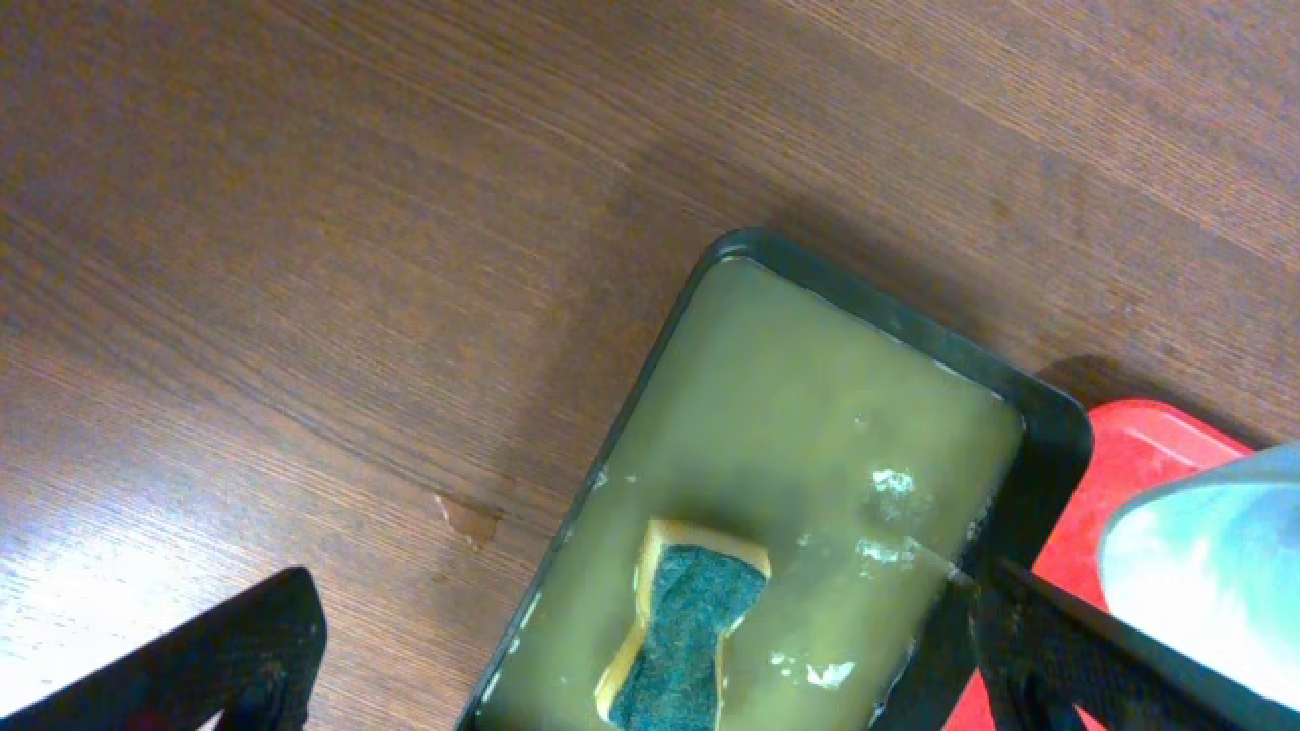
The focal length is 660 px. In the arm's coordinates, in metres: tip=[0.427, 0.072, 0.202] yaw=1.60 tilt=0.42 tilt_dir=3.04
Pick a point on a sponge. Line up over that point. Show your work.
Sponge: at (701, 569)
Spot straight below the gripper: (623, 424)
Gap right in the picture ~ 0.033 m
Gap up in the picture ~ -0.061 m
Picture right, in the arm's axes = (cos(yaw), sin(yaw)) = (cos(1.60), sin(1.60)) = (-0.029, 1.000)
Picture up, in the arm's axes = (-sin(yaw), cos(yaw)) = (-1.000, -0.029)
Move = gap right * picture right + gap up * picture up = 0.033 * (-0.029, 1.000) + (-0.061) * (-1.000, -0.029) = (0.060, 0.035) m
Target = tip + move = (0.427, 0.072) + (0.060, 0.035) = (0.487, 0.107) m
Length of the move = sqrt(0.060**2 + 0.035**2) = 0.069 m
Lined up to begin with (within 0.02 m)? 0.069 >= 0.02, so no
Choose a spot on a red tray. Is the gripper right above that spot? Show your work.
Red tray: at (1158, 445)
Spot straight below the gripper: (623, 424)
Gap right in the picture ~ 0.262 m
Gap up in the picture ~ -0.012 m
Picture right, in the arm's axes = (cos(yaw), sin(yaw)) = (cos(1.60), sin(1.60)) = (-0.029, 1.000)
Picture up, in the arm's axes = (-sin(yaw), cos(yaw)) = (-1.000, -0.029)
Move = gap right * picture right + gap up * picture up = 0.262 * (-0.029, 1.000) + (-0.012) * (-1.000, -0.029) = (0.004, 0.262) m
Target = tip + move = (0.427, 0.072) + (0.004, 0.262) = (0.431, 0.334) m
Length of the move = sqrt(0.004**2 + 0.262**2) = 0.262 m
Lined up (within 0.02 m)? 0.262 >= 0.02, so no
